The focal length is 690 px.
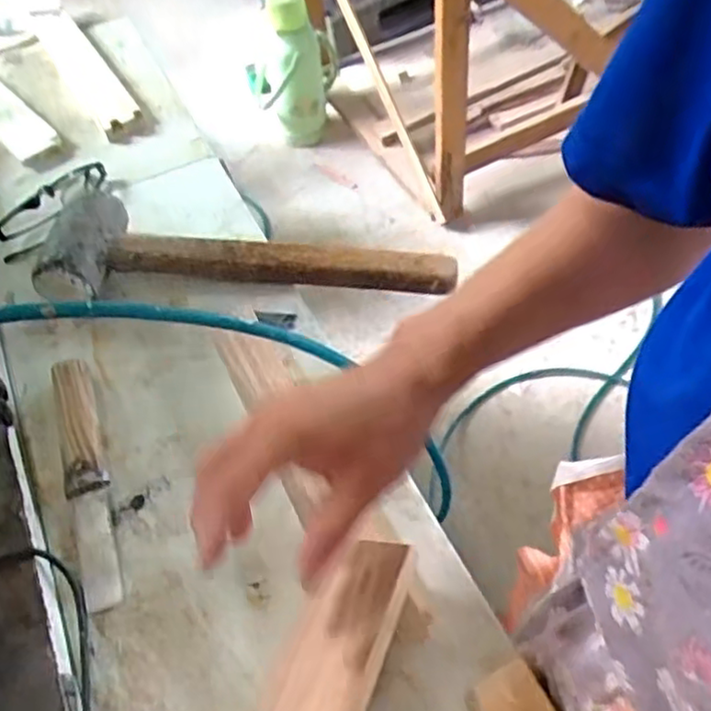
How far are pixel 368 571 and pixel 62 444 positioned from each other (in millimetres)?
249

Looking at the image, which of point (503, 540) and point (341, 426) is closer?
point (341, 426)

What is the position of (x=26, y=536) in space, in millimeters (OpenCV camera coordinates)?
(-215, 118, 451)

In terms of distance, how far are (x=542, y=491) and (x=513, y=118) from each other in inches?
38.94

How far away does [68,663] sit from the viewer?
16.40 inches

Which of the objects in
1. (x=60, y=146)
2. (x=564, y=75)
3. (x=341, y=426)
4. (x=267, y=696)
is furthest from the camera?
(x=564, y=75)

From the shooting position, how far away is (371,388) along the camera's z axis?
340 millimetres

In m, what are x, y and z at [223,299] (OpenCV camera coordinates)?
(-0.112, -0.048, 0.589)

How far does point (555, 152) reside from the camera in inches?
64.90

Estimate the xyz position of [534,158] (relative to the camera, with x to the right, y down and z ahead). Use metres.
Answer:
(0.420, -0.463, 1.626)

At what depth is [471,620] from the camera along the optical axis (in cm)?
42.3

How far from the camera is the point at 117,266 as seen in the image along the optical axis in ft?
1.933

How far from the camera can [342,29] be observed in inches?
72.97

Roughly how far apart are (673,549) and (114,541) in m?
0.386

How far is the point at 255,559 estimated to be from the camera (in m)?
0.454

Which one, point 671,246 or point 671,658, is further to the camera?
point 671,246

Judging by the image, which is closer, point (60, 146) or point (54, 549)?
point (54, 549)

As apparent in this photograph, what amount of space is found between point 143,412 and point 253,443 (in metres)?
0.237

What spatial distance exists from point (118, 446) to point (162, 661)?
164mm

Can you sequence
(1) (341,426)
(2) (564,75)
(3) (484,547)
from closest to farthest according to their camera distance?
(1) (341,426), (3) (484,547), (2) (564,75)

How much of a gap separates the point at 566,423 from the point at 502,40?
1234 mm

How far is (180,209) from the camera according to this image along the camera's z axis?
0.656 meters

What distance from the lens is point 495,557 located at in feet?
3.944
